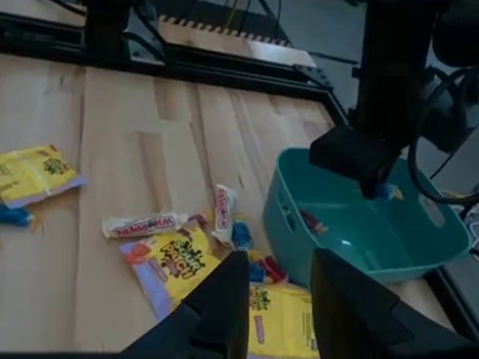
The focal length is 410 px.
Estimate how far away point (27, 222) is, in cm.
36.3
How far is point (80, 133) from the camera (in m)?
0.464
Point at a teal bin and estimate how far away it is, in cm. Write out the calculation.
Pixel: (397, 237)
Edge pixels: (264, 218), (458, 218)
Apparent size = 458 - 264 = 194 px
True size ≈ 21.7 cm
Depth = focal length * true size / apparent size = 410 * 21.7 / 194 = 45.9 cm
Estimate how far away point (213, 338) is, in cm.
6.2
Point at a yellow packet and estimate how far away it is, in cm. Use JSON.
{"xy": [30, 174], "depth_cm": 38.6}
